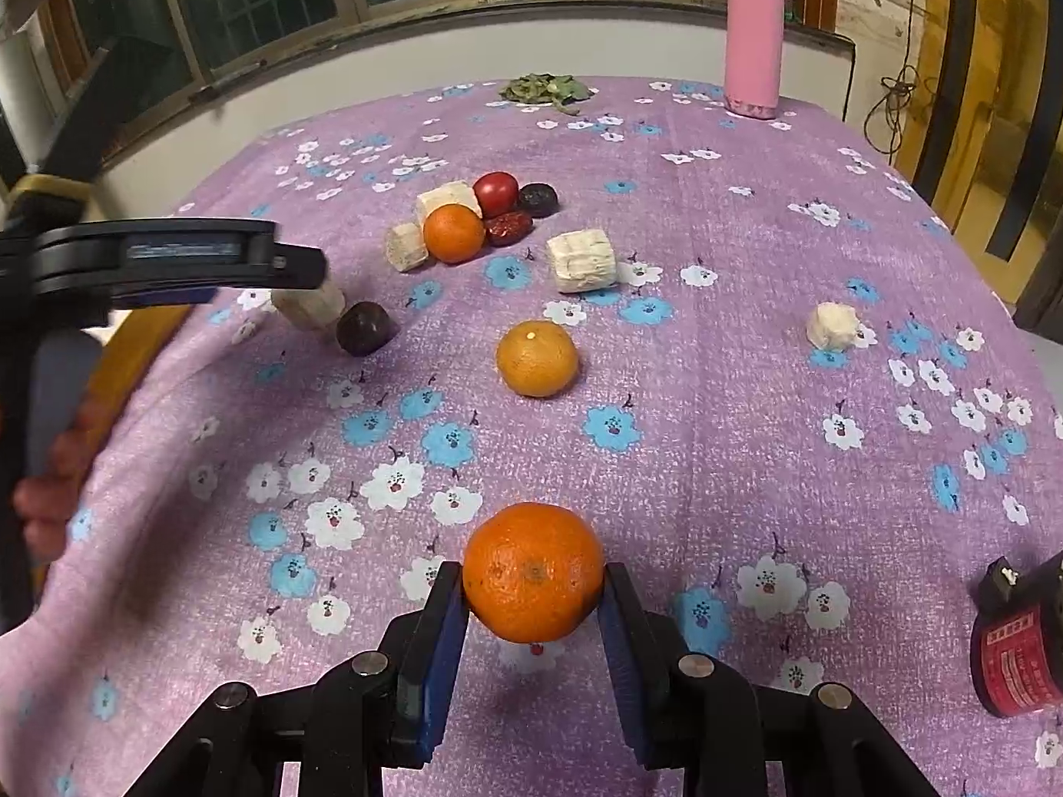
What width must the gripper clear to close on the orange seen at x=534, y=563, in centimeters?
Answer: around 3.3 centimeters
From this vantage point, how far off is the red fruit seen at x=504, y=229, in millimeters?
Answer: around 250 millimeters
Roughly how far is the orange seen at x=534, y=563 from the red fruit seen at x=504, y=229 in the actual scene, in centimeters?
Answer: around 21.3 centimeters
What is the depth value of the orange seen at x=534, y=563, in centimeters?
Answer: around 10.3 centimeters
